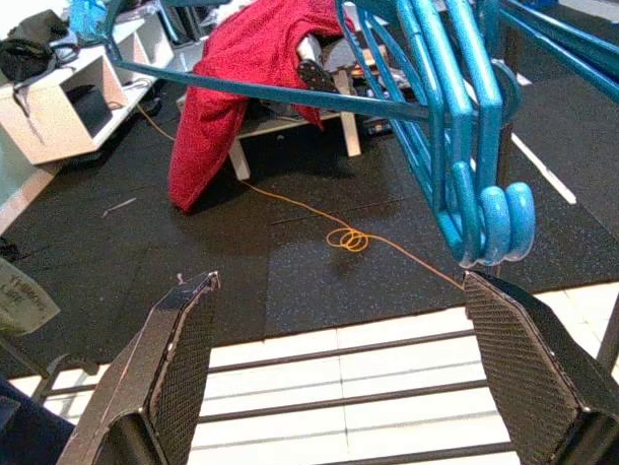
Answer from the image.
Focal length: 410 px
> How far apart are point x=161, y=405 and point x=493, y=212 in real space, point to point? (Unit: cm)
10.9
> Between point x=231, y=120 and point x=349, y=314, what's the distance? (Unit: cm)
69.5
> Point x=231, y=120 is it farther from camera than point x=611, y=435? Yes or no?
Yes.
> From the camera, how far is point x=361, y=420? (Unit: cm)
83.7
> How far back from the lens is point x=349, y=314? (Unit: cm)
101.9
> Let me know the depth of point x=331, y=67. (Unit: cm)
124.4
